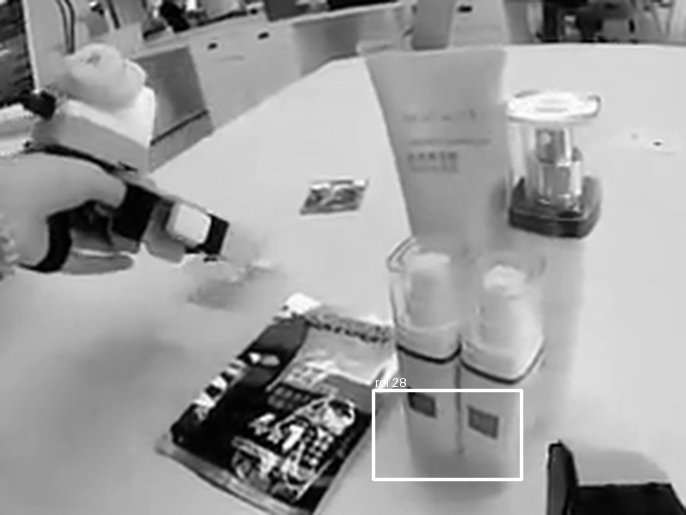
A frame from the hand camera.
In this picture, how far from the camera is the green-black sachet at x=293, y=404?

About 294 mm from the camera.

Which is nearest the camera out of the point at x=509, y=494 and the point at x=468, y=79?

Looks like the point at x=468, y=79.

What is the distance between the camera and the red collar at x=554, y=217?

Its depth is about 185 mm.

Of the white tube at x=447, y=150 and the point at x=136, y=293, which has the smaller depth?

Going with the white tube at x=447, y=150.

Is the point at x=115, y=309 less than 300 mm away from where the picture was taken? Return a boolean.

false

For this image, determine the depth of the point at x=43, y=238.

Roughly 254 mm from the viewpoint.

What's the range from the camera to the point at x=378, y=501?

Approximately 232 mm.

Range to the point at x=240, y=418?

It's roughly 290 mm from the lens.

